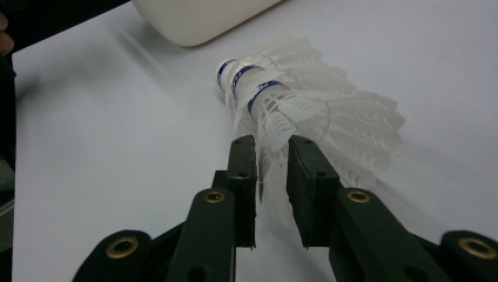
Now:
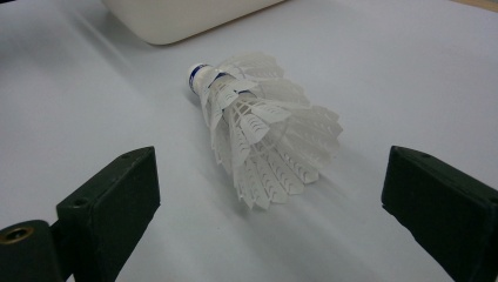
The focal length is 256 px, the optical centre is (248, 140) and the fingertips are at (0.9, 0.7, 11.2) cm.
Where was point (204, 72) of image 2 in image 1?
[231, 67]
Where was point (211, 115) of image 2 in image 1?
[234, 117]
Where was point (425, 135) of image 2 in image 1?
out of view
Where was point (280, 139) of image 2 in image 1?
[322, 137]
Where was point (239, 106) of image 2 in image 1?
[266, 102]
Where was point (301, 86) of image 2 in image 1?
[343, 69]
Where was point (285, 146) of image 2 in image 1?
[330, 146]
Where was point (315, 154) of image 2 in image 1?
[369, 154]
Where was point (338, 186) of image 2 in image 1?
[405, 194]
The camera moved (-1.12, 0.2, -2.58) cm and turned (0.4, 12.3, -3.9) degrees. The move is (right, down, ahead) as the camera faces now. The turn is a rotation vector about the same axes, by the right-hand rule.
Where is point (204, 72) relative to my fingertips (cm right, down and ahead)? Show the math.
Same point in image 1: (231, 67)
Lens distortion: small
Without the rotation = (231, 67) rotated by (-0.4, -12.3, 3.9) degrees = (179, 63)
Shift in x = 179 - 204 = -25 px
Pixels from centre = 179 - 248 = -69 px
Depth = (focal length · move right - pixels from centre · move ahead) / shift = (256 · (-1.12) - (-69) · (-2.58)) / (-25) = (-286.72 - 178.02) / (-25) = -464.74 / (-25) = 18.6 cm
Right of the camera = (x - centre x) · depth / focal length = (204 - 248) · 18.6 / 256 = -3.2 cm
Down from the camera = (y - centre y) · depth / focal length = (72 - 140) · 18.6 / 256 = -4.9 cm
Offset = (right, down, depth) - fingertips = (-3.2, -4.9, 18.6) - (0.9, 0.7, 11.2) = (-4.1, -5.6, 7.4) cm
Between the fingers? no
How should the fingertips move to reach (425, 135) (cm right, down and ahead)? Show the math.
Same point in image 1: out of view, so can't triangulate
Depth ≈ 17.6 cm
Right of the camera = (x - centre x) · depth / focal length = (425 - 248) · 17.6 / 256 = 12.2 cm
Down from the camera = (y - centre y) · depth / focal length = (135 - 140) · 17.6 / 256 = -0.3 cm
Offset = (right, down, depth) - fingertips = (12.2, -0.3, 17.6) - (0.9, 0.7, 11.2) = (11.3, -1.0, 6.4) cm
Between the fingers? no
